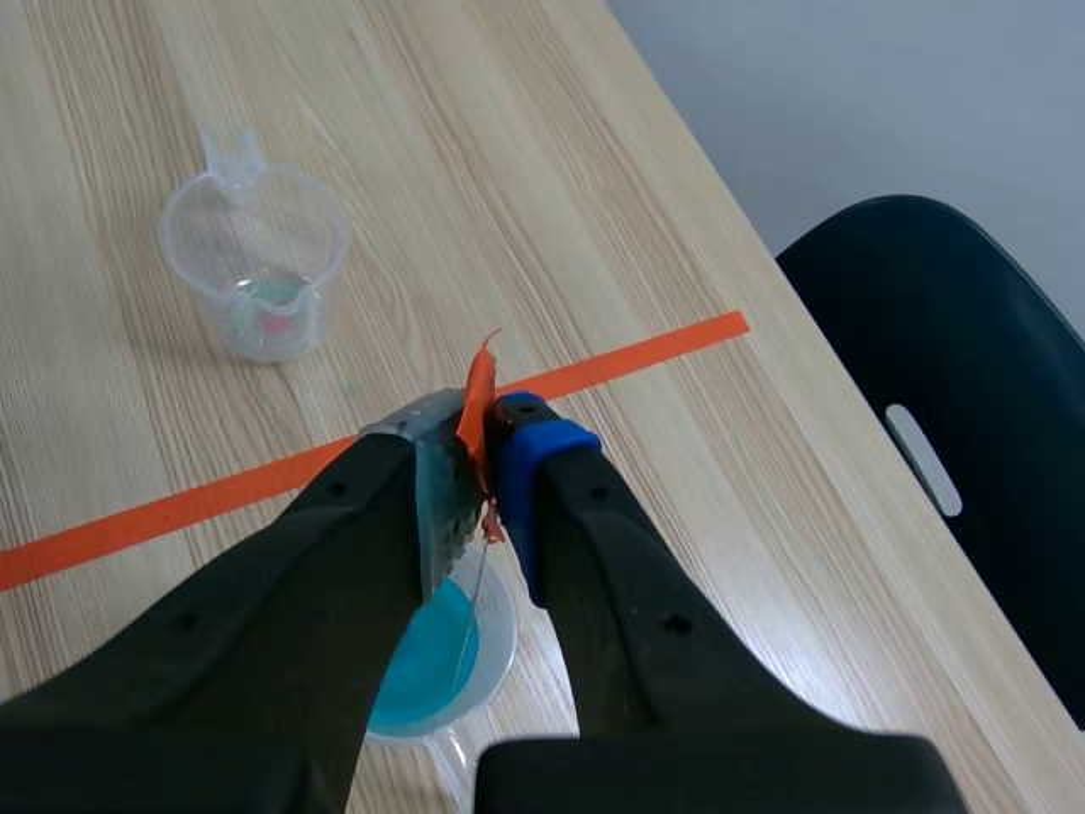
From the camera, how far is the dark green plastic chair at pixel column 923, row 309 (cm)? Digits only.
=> 55.1
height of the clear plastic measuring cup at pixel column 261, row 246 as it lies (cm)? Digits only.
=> 8.9
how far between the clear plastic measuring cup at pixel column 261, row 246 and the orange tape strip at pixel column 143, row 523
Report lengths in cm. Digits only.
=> 19.2
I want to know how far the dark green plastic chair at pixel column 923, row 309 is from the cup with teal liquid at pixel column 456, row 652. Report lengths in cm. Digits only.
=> 46.3
